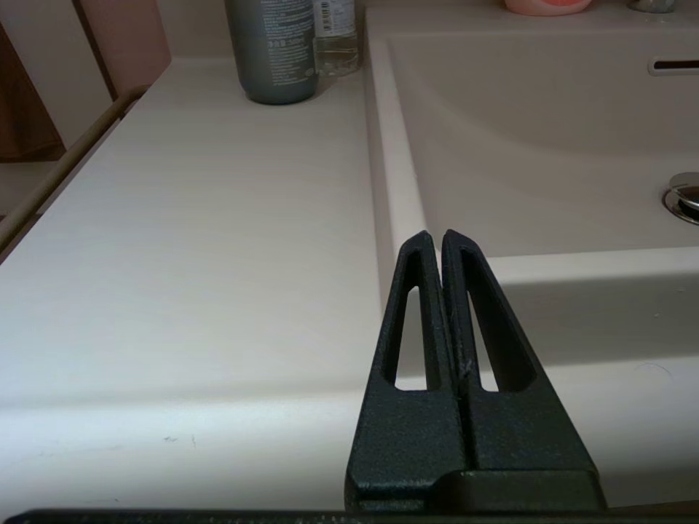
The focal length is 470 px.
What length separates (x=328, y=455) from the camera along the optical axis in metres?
0.19

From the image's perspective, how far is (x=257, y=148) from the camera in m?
0.40

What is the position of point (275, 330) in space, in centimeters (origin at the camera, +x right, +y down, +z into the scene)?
(-3.7, 3.5, 24.8)

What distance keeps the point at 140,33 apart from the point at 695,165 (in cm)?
63.2

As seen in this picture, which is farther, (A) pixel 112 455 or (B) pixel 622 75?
(B) pixel 622 75

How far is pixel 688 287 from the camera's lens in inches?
6.66

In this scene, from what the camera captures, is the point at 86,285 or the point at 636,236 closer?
the point at 86,285

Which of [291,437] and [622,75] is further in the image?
[622,75]

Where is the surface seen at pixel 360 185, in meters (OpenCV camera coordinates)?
(0.009, -0.056, 0.346)

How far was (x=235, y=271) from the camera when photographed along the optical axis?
28.4 centimetres

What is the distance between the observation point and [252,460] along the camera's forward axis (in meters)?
0.19

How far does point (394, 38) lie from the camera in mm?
434

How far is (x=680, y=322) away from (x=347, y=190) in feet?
0.73

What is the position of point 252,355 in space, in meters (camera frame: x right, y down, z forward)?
(-0.047, 0.046, 0.236)

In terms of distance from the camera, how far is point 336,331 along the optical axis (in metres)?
0.24

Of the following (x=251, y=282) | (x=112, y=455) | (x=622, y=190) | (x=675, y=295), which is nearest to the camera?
(x=675, y=295)

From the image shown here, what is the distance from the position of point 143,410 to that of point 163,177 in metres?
0.21

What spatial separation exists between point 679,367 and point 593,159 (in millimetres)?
335

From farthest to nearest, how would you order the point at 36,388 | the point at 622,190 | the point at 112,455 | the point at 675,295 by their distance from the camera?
the point at 622,190 → the point at 36,388 → the point at 112,455 → the point at 675,295

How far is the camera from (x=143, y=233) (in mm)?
318

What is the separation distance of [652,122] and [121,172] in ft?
1.62

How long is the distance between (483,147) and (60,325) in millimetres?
376

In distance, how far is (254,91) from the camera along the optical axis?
0.45m
